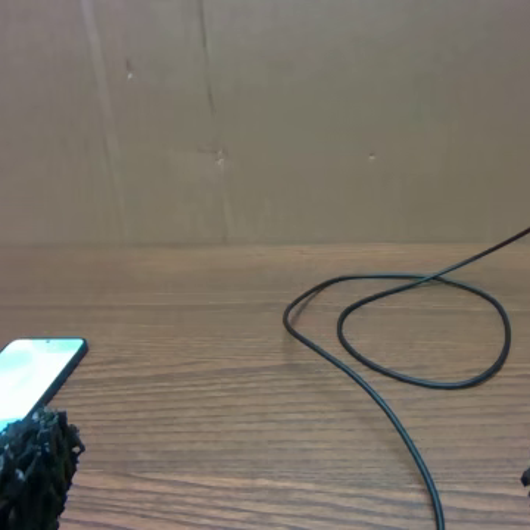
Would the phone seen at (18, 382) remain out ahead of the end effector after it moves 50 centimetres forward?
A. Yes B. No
B.
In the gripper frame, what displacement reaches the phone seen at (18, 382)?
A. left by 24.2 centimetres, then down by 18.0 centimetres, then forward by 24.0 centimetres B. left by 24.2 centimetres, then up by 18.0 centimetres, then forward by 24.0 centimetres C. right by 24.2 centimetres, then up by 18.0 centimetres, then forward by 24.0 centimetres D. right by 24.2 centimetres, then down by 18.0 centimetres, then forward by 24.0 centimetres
A.
